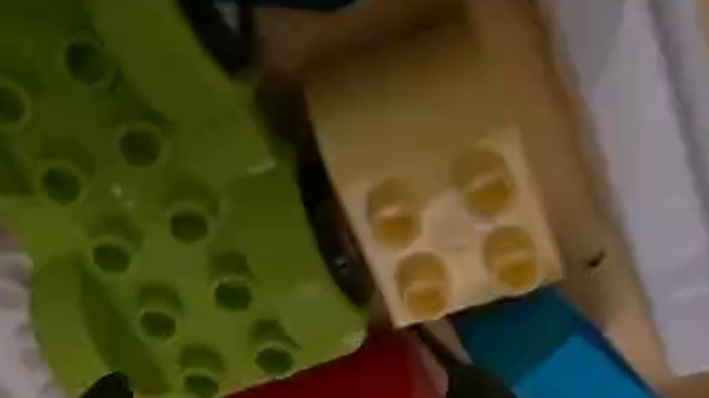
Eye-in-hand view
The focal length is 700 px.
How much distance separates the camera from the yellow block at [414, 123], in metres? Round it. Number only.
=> 0.12
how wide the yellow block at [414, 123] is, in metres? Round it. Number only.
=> 0.03
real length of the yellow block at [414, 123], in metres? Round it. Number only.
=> 0.05
